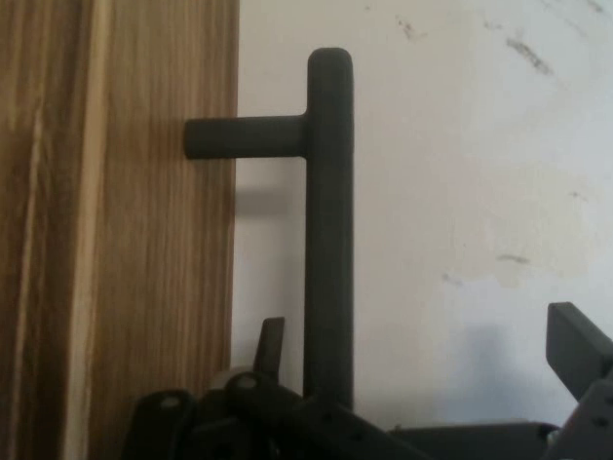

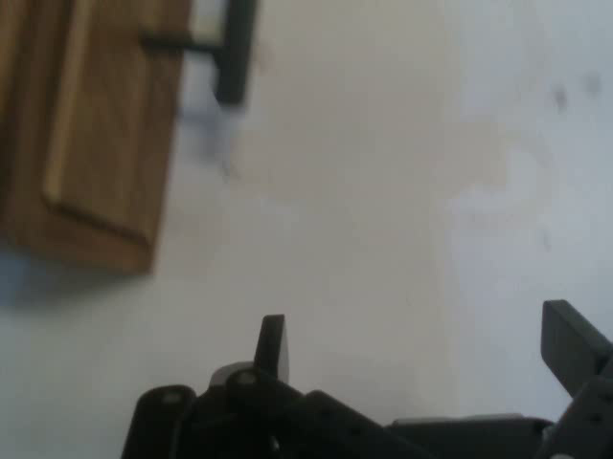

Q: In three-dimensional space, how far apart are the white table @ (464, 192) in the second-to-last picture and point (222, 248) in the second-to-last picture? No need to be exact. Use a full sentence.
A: distance from the white table @ (464, 192) in the second-to-last picture to point (222, 248) in the second-to-last picture is roughly 10 cm
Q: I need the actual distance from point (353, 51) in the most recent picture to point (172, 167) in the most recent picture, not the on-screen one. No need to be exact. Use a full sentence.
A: The distance separating point (353, 51) in the most recent picture and point (172, 167) in the most recent picture is roughly 13 cm.
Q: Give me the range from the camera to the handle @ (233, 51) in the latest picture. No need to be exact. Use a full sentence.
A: The depth at the handle @ (233, 51) in the latest picture is 30 cm.
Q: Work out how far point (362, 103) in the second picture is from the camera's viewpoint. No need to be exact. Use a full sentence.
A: The camera sees point (362, 103) in the second picture at a depth of 35 cm.
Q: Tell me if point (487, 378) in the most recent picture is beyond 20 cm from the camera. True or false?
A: True.
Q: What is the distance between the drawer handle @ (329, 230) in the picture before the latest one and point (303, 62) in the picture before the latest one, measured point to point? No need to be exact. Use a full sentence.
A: The estimated distance from point (303, 62) in the picture before the latest one to the drawer handle @ (329, 230) in the picture before the latest one is 11 cm.
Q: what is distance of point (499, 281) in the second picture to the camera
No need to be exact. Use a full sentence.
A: The camera is separated from point (499, 281) in the second picture by 33 cm.
